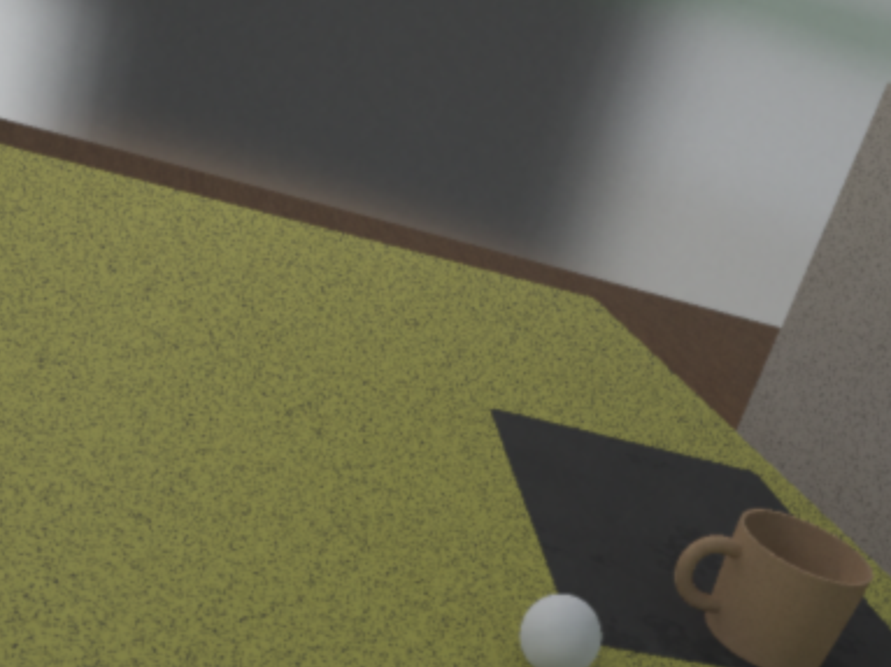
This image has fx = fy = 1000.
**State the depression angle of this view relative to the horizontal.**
roughly 16°

